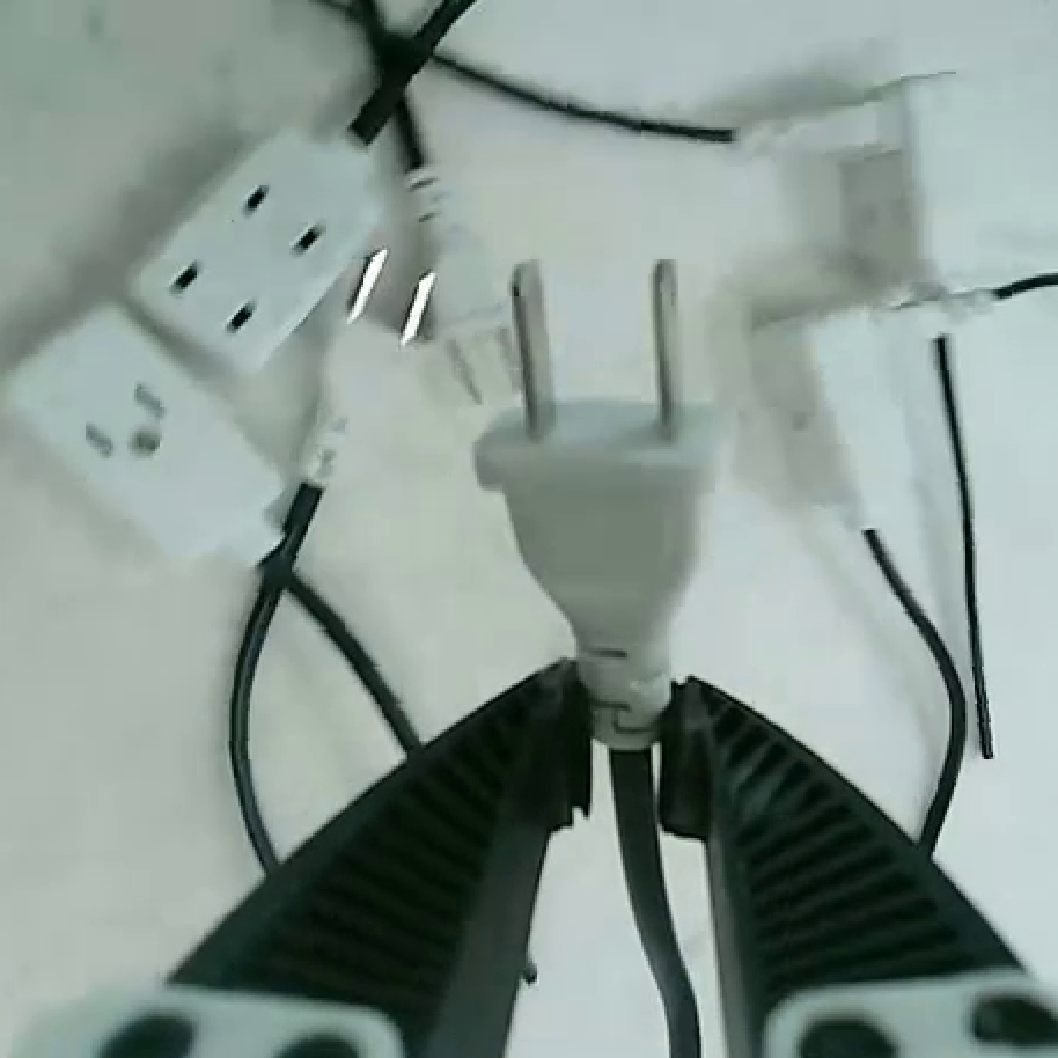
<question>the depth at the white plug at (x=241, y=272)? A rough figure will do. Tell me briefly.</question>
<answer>The camera sees the white plug at (x=241, y=272) at a depth of 20 cm.</answer>
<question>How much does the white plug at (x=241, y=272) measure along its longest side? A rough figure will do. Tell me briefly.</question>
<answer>In real life, the white plug at (x=241, y=272) is about 5 cm long.</answer>
